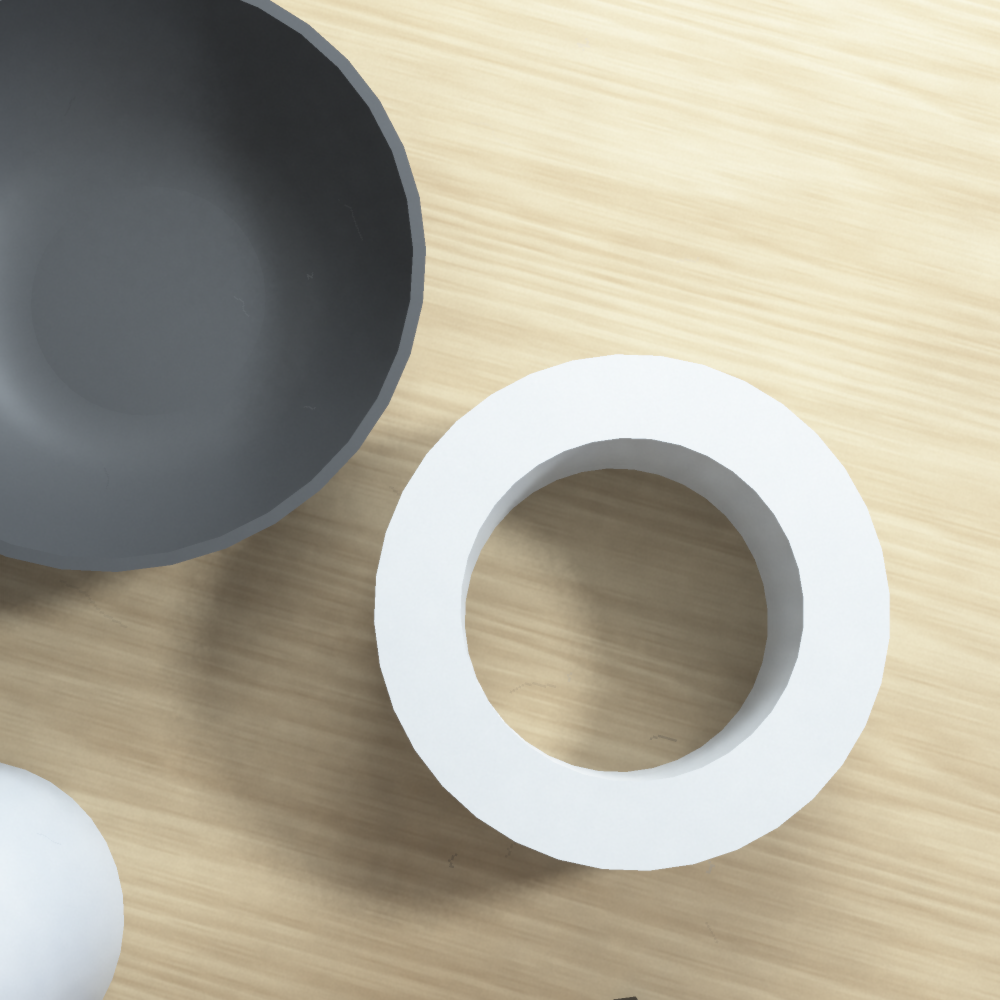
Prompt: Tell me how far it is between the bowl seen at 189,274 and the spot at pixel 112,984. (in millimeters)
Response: About 177 millimetres

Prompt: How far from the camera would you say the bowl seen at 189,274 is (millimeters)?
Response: About 412 millimetres

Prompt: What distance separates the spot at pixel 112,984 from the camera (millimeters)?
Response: About 394 millimetres

